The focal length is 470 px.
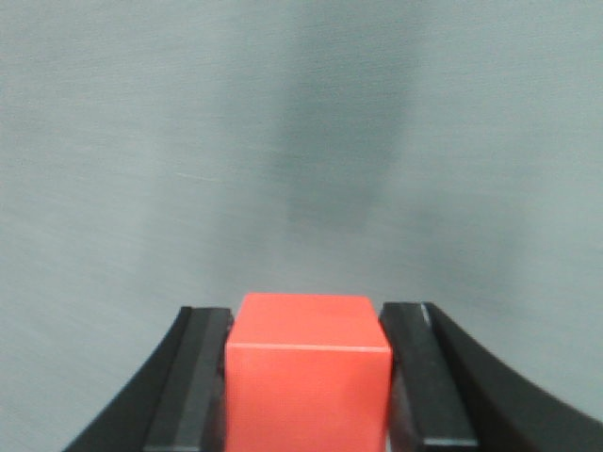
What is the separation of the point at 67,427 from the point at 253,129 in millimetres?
169

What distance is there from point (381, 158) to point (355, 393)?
0.16 metres

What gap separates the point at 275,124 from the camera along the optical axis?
0.773 feet

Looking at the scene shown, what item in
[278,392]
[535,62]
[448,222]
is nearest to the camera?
[278,392]

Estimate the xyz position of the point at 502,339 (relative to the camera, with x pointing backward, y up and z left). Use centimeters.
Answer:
(-24.1, -6.7, -10.4)

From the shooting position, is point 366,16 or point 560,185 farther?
point 366,16

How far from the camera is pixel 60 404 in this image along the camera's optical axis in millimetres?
222

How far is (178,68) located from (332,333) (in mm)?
178

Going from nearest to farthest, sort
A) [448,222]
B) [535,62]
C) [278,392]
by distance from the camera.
[278,392] < [535,62] < [448,222]

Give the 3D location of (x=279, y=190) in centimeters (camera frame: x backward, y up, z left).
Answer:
(-23.4, 1.0, 1.1)

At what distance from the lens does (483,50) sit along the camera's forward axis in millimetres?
214

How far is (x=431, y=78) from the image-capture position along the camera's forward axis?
8.87 inches

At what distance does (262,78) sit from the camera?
0.24 meters

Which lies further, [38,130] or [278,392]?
[38,130]

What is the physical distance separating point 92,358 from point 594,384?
0.832 ft

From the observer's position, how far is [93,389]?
0.733 feet

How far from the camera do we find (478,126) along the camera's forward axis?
22.1 centimetres

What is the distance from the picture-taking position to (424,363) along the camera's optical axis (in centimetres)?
9.1

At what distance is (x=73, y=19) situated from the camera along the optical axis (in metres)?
0.23

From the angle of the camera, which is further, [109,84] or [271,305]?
[109,84]

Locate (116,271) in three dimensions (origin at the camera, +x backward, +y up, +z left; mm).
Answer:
(-227, -30, 89)

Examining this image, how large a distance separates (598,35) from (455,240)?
10.7 centimetres
